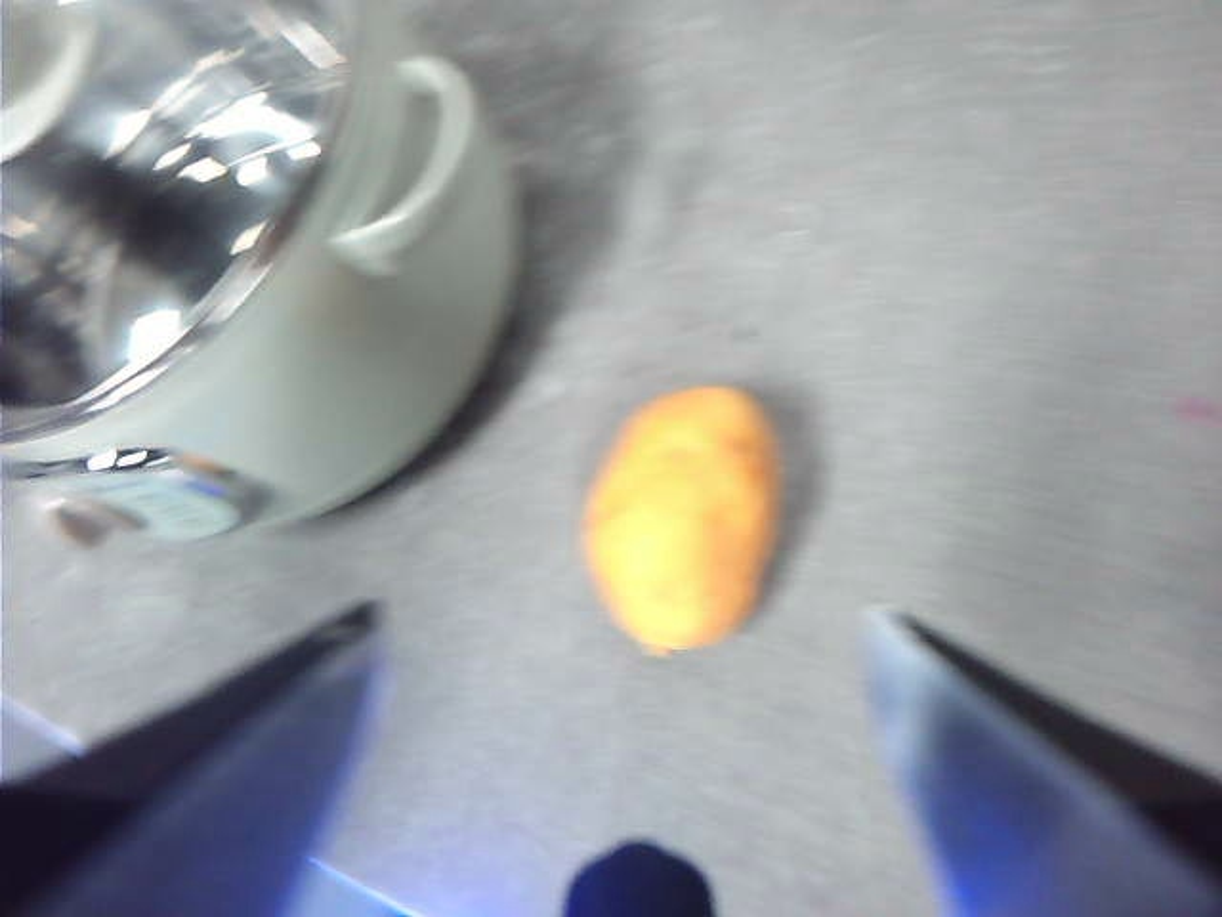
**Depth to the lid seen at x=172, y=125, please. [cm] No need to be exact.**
Around 39 cm.

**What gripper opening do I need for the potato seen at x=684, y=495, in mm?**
Maybe 68 mm.

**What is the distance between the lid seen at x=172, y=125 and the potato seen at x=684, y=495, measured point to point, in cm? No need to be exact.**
30 cm

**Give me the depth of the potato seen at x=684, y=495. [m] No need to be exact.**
Around 0.29 m.

